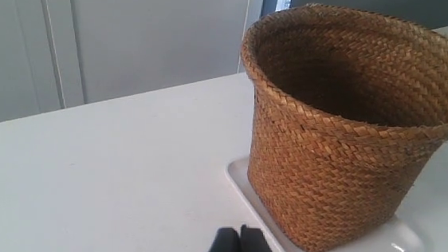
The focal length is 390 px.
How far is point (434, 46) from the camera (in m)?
0.48
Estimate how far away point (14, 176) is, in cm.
55.4
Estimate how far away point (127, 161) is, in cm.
60.6
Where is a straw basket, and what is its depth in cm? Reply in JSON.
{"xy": [361, 92], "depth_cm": 56.8}
